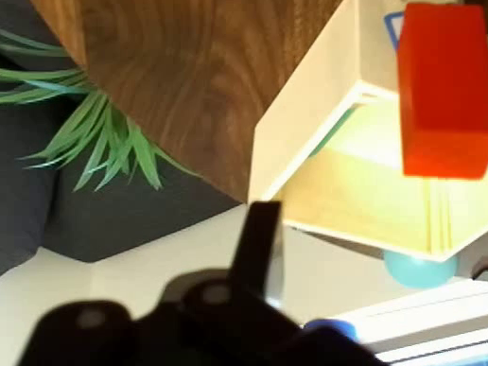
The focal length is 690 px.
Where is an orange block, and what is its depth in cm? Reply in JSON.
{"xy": [447, 96], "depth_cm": 22.8}
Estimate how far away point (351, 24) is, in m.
0.318
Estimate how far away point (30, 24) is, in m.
1.209
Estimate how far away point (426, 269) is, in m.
0.527
